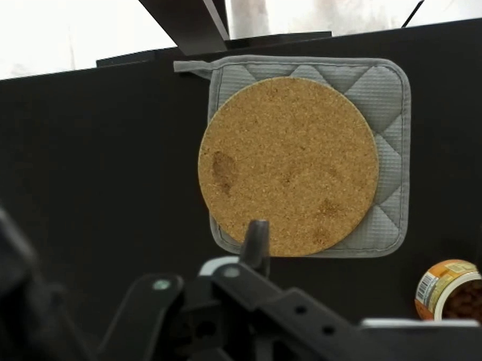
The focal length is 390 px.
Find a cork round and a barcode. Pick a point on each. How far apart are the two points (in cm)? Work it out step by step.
Cork round: pixel (289, 161), depth ≈ 38.8 cm
Barcode: pixel (427, 283), depth ≈ 38.8 cm
Gap in the image plane ≈ 18.3 cm
Depth gap = 38.8 − 38.8 = 0.0 cm
Distance = √(gap in the image plane² + depth gap²) = √(18.3² + 0.0²) = 18.3 cm
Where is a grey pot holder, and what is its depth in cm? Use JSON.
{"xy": [368, 78], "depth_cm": 39.4}
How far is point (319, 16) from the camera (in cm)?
123.1
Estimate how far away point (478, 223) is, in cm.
40.9
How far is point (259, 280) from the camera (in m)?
0.11
